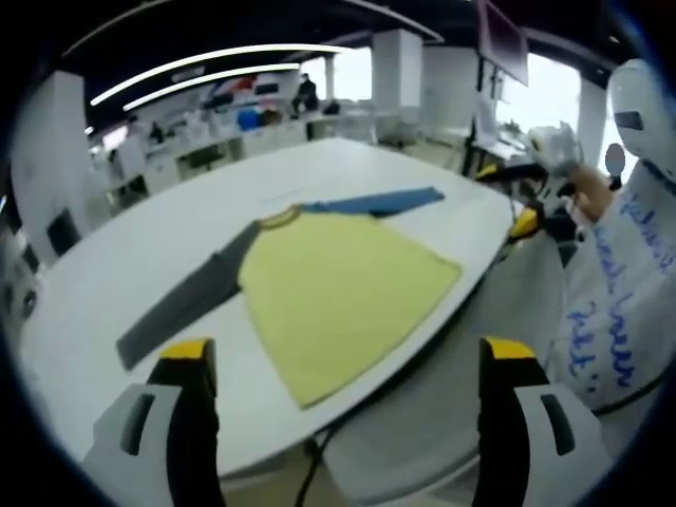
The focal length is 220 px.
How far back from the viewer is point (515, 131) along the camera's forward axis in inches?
87.84

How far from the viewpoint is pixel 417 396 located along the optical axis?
0.793 ft

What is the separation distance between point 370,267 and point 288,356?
220 millimetres

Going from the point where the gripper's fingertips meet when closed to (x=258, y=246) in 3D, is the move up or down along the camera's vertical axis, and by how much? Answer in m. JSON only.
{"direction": "up", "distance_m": 0.053}

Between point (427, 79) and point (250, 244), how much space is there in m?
5.47

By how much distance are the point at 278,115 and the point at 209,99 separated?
4.07 m

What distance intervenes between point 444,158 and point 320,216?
371.8 cm

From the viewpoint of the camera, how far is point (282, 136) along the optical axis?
232.3cm

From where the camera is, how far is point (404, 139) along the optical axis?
10.765 ft

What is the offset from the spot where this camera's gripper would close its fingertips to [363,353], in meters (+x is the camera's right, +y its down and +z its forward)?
(0.028, 0.095, 0.162)

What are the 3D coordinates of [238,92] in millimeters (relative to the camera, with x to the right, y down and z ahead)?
(-3040, -4386, 4683)

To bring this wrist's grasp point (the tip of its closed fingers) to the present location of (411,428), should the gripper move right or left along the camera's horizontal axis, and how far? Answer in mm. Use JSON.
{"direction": "right", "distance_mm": 84}

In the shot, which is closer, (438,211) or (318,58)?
(438,211)

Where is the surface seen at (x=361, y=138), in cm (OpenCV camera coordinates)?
(18.8, -128.1, 242.7)

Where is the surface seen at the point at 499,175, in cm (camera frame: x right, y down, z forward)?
(27.7, -13.0, 32.2)

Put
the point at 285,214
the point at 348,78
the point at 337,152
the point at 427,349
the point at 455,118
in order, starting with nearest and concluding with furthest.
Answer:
the point at 427,349, the point at 285,214, the point at 337,152, the point at 455,118, the point at 348,78

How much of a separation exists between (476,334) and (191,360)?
1.240 ft

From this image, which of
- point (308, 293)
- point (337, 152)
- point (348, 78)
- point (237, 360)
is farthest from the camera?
point (348, 78)

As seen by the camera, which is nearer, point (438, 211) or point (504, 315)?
point (504, 315)

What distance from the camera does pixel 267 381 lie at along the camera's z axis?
0.25 m

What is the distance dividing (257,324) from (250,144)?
2395 millimetres

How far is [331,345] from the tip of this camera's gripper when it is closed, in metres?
0.19

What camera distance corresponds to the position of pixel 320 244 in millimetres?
476

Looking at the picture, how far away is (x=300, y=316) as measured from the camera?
0.33 m

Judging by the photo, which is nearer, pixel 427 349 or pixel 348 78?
pixel 427 349

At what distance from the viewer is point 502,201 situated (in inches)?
26.17

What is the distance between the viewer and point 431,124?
14.428ft
